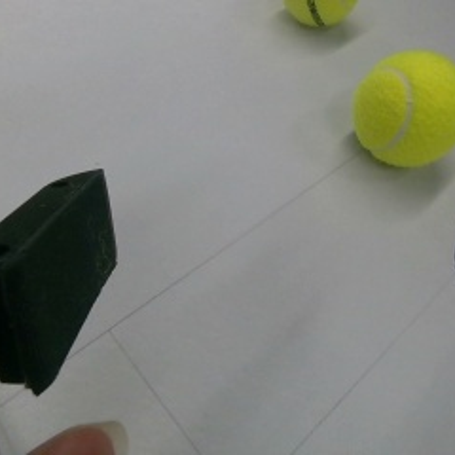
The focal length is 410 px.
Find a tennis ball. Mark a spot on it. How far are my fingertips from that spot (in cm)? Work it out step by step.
Where the fingertips would meet: pixel (277, 209), depth: about 10.8 cm
Tennis ball: pixel (414, 91), depth: about 21.5 cm
Forward = object depth - fingertip depth = 21.5 - 10.8 = 10.7 cm
Right of the fingertips: about 7.6 cm
Down from the fingertips: about -6.7 cm
Distance = sqrt(forward^2 + right^2 + down^2) = sqrt(10.7^2 + 7.6^2 + (-6.7)^2) = 14.7 cm
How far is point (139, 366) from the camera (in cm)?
17.9
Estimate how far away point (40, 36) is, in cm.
30.7
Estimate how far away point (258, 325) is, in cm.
19.5
